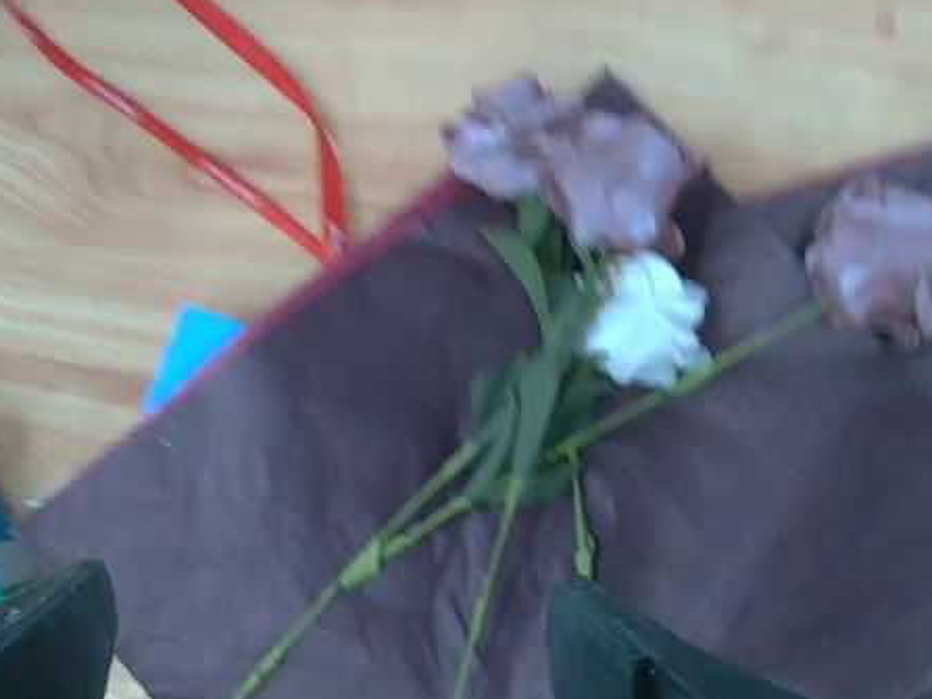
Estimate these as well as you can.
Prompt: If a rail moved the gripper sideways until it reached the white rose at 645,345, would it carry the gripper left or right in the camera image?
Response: Right

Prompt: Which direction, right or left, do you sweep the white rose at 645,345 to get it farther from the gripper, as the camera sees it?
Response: Right

